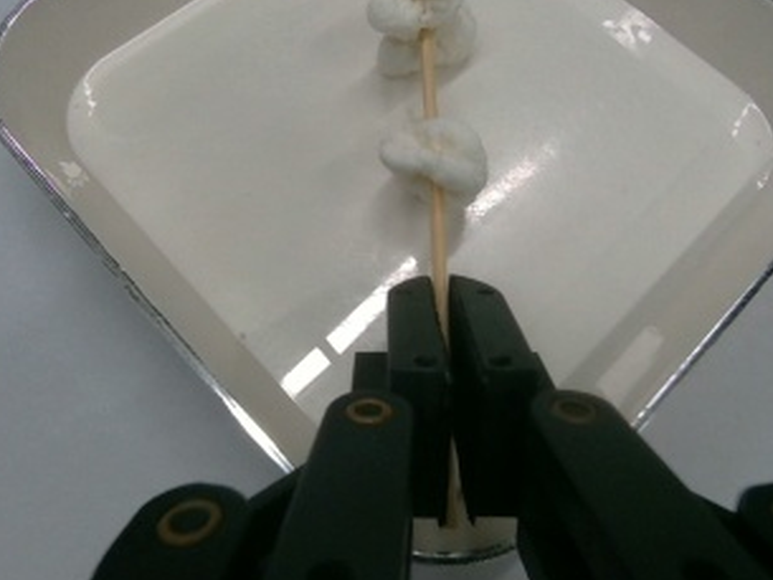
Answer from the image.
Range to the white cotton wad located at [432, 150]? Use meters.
0.094 meters
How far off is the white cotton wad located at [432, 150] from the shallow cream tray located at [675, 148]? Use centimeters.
7.5 centimeters
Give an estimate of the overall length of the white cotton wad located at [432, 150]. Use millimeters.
18 millimeters
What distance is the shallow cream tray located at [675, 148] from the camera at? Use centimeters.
13.3 centimeters
